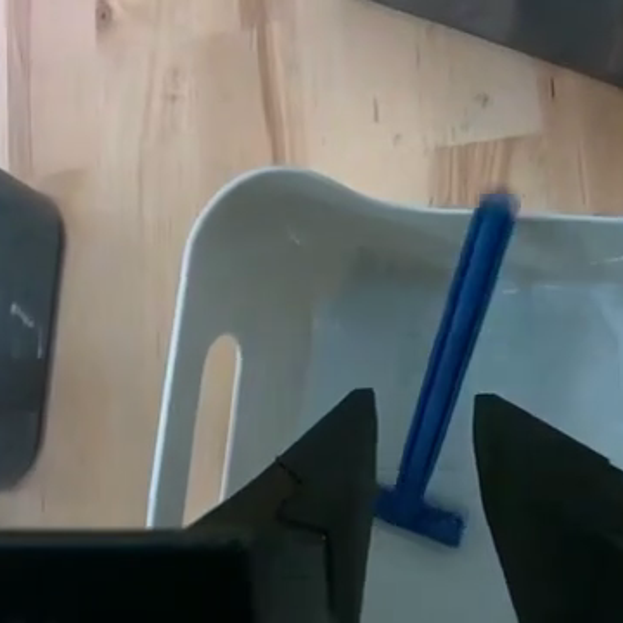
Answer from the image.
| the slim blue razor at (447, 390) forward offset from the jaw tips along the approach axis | 4 centimeters |
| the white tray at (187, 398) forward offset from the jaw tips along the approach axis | 2 centimeters |
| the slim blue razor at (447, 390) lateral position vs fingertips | right by 1 centimeter |
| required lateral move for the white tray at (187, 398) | left |
